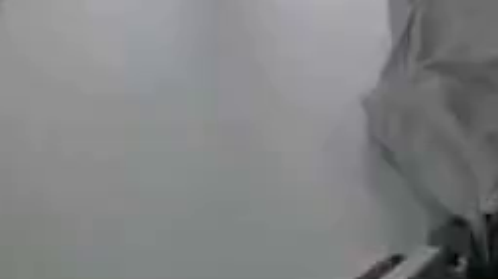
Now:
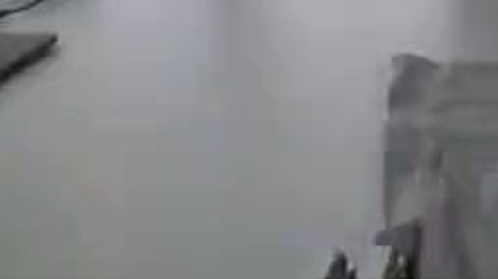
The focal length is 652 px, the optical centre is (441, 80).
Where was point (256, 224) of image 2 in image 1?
[239, 224]
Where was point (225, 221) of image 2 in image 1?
[194, 218]
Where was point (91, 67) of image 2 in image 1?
[33, 17]
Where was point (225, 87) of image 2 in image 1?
[200, 43]
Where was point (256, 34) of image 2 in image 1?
out of view
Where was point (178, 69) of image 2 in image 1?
[142, 21]
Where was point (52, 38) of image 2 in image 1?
out of view
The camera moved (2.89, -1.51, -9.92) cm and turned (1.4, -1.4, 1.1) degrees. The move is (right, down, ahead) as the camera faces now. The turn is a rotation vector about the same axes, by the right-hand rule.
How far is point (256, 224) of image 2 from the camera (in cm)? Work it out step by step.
In image 1: (239, 224)
Lens distortion: small
Corrected for the turn = (239, 224) rotated by (-1.4, 1.4, -1.1) degrees = (258, 243)
Disparity in y = 243 − 224 = 19 px
Pixels from centre = 243 − 80 = 163 px
Depth = (focal length × move down − pixels from centre × move ahead) ÷ disparity = (652 × (-1.51) − 163 × (-9.92)) ÷ 19 = (-984.52 − (-1616.96)) ÷ 19 = 632.44 ÷ 19 = 33.3 cm
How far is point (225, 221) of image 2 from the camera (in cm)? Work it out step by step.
In image 1: (194, 218)
Lens distortion: small
Corrected for the turn = (194, 218) rotated by (-1.4, 1.4, -1.1) degrees = (214, 238)
Disparity in y = 238 − 221 = 17 px
Pixels from centre = 238 − 80 = 158 px
Depth = (focal length × move down − pixels from centre × move ahead) ÷ disparity = (652 × (-1.51) − 158 × (-9.92)) ÷ 17 = (-984.52 − (-1567.36)) ÷ 17 = 582.84 ÷ 17 = 34.3 cm
